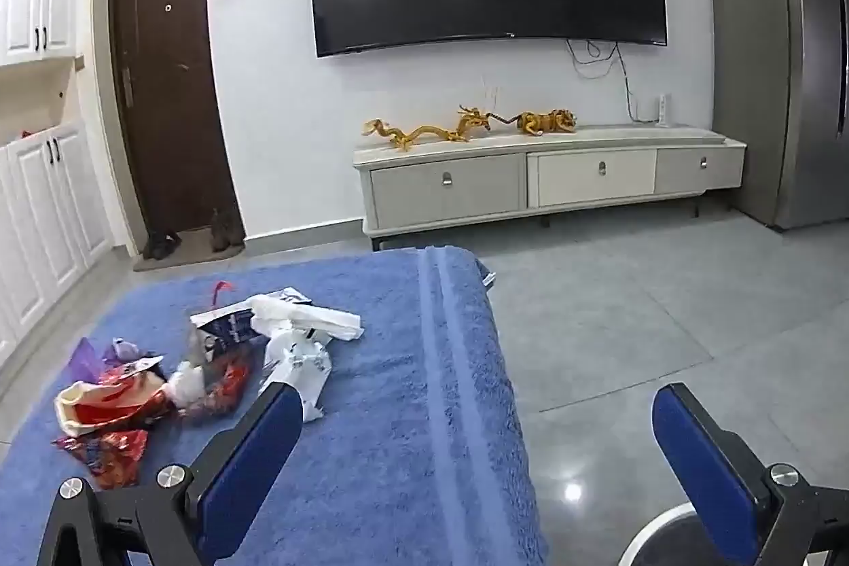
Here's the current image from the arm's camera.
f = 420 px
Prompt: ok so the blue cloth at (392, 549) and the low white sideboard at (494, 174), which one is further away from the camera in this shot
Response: the low white sideboard

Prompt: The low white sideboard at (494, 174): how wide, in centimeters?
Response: 32.0 centimeters

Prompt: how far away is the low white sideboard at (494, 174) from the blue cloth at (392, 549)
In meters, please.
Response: 1.438 meters

